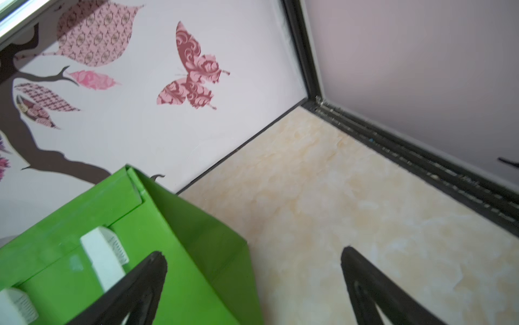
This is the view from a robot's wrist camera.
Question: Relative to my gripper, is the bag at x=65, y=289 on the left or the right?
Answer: left

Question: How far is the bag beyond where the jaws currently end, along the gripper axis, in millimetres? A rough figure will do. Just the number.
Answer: 26

